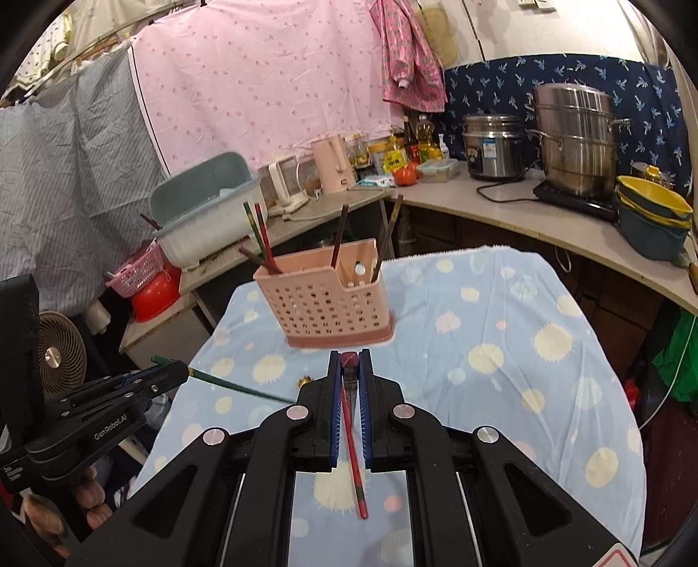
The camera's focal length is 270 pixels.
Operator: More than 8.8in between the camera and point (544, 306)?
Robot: yes
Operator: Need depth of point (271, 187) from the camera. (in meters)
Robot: 1.006m
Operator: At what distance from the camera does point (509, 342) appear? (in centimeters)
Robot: 33.7cm
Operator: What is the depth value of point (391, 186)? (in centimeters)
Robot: 103.9cm
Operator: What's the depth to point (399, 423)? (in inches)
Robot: 2.8in
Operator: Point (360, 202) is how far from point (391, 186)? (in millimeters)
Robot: 238mm
